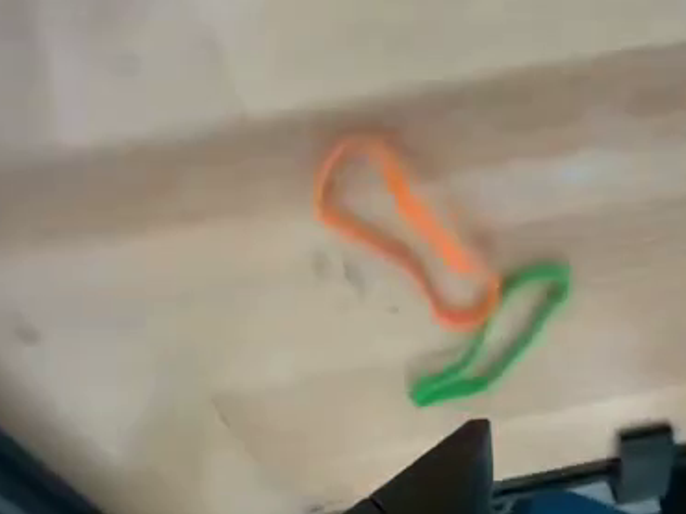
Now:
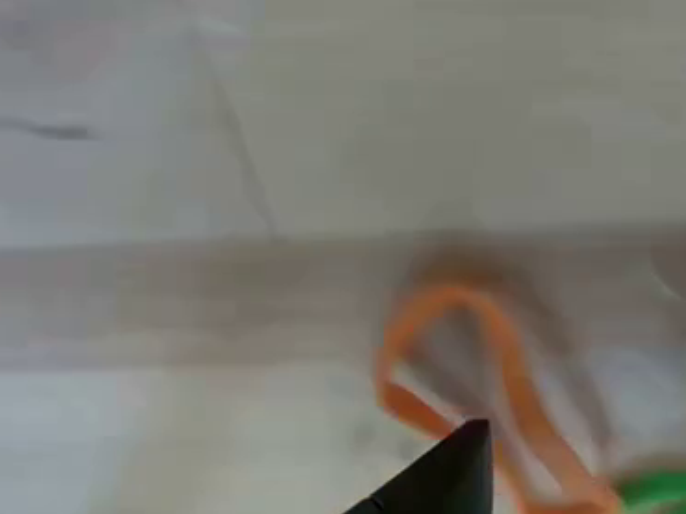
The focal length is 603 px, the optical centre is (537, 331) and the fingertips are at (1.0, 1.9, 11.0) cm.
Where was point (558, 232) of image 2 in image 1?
[416, 89]
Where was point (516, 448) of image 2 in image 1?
[421, 256]
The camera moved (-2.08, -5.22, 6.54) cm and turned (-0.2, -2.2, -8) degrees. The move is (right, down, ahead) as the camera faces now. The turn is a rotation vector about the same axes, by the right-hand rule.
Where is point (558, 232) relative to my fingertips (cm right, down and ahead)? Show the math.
In image 1: (416, 89)
Lens distortion: small
Corrected for the turn = (416, 89) rotated by (0.2, 2.2, 8) degrees = (474, 75)
Parallax in y = 75 − 232 = -157 px
Pixels from centre = 75 − 331 = -256 px
Depth = (focal length × move down − pixels from centre × move ahead) ÷ parallax = (603 × (-5.22) − (-256) × 6.54) ÷ (-157) = (-3147.66 − (-1674.24)) ÷ (-157) = -1473.42 ÷ (-157) = 9.4 cm
Right of the camera = (x − centre x) × depth ÷ focal length = (558 − 537) × 9.4 ÷ 603 = 0.3 cm
Down from the camera = (y − centre y) × depth ÷ focal length = (232 − 331) × 9.4 ÷ 603 = -1.5 cm
From the fingertips = (right, down, depth) − fingertips = (0.3, -1.5, 9.4) − (1.0, 1.9, 11.0) = (-0.7, -3.4, -1.6) cm
Between the fingers? no
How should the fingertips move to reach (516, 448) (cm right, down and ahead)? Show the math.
In image 1: (421, 256)
Lens distortion: small
Corrected for the turn = (421, 256) rotated by (0.2, 2.2, 8) degrees = (456, 241)
Parallax in y = 241 − 448 = -207 px
Pixels from centre = 241 − 331 = -90 px
Depth = (focal length × move down − pixels from centre × move ahead) ÷ parallax = (603 × (-5.22) − (-90) × 6.54) ÷ (-207) = (-3147.66 − (-588.6)) ÷ (-207) = -2559.06 ÷ (-207) = 12.4 cm
Right of the camera = (x − centre x) × depth ÷ focal length = (516 − 537) × 12.4 ÷ 603 = -0.4 cm
Down from the camera = (y − centre y) × depth ÷ focal length = (448 − 331) × 12.4 ÷ 603 = 2.4 cm
From the fingertips = (right, down, depth) − fingertips = (-0.4, 2.4, 12.4) − (1.0, 1.9, 11.0) = (-1.4, 0.5, 1.4) cm
Between the fingers? maybe
